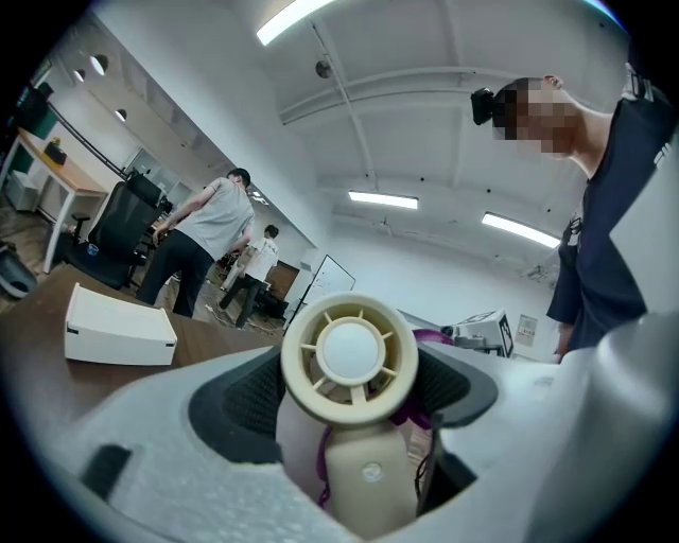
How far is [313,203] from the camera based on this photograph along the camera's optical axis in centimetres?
361.5

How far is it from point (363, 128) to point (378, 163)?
0.664 meters

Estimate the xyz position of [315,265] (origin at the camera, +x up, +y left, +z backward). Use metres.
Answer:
(0.073, 0.778, -4.145)

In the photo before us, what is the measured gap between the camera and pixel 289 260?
15.228 ft

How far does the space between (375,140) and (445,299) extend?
3.123m

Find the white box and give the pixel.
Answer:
(117, 330)

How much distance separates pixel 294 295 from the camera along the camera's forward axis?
160.98 inches

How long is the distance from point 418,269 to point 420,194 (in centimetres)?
152.7

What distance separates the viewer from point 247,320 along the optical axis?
2601 mm

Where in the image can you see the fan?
(350, 354)

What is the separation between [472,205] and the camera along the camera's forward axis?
2174mm

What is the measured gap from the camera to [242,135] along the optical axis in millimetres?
1848

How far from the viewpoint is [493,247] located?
2.530 meters

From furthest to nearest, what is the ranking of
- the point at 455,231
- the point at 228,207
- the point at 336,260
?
the point at 336,260 > the point at 455,231 > the point at 228,207

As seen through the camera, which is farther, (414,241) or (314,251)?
(314,251)

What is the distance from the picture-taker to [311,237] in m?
3.922

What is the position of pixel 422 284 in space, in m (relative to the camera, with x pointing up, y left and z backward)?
(-0.336, -1.586, -3.099)

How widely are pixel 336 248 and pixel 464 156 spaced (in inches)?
130.64

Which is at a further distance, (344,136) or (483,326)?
(344,136)
